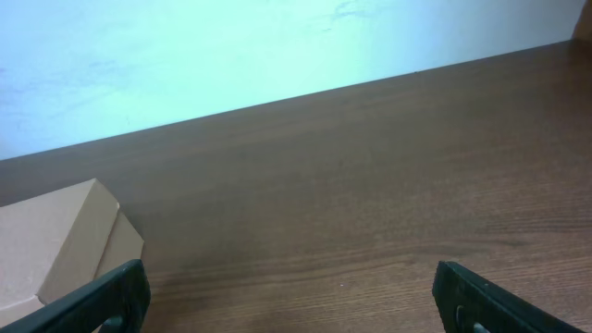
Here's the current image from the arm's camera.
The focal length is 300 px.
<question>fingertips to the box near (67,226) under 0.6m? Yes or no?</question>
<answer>yes</answer>
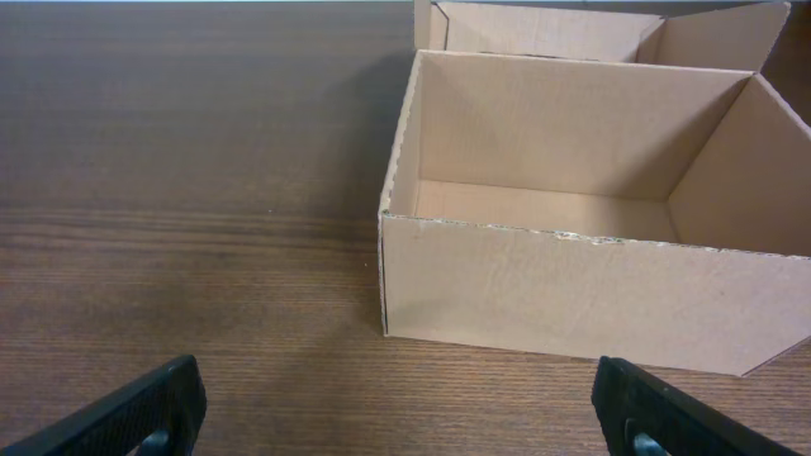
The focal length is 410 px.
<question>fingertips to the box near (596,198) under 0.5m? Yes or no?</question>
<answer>yes</answer>
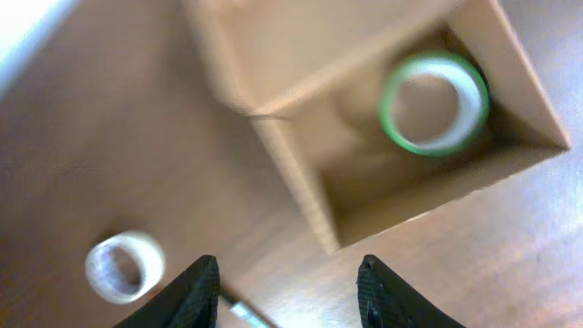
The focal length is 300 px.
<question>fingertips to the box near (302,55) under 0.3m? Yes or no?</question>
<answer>yes</answer>
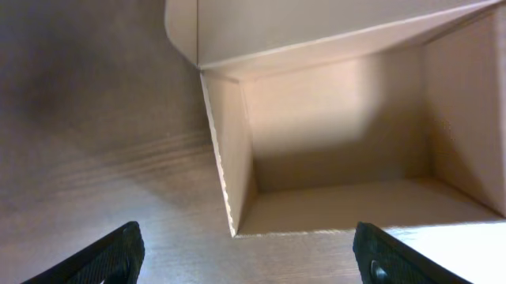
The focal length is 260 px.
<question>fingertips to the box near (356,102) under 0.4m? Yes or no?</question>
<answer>yes</answer>
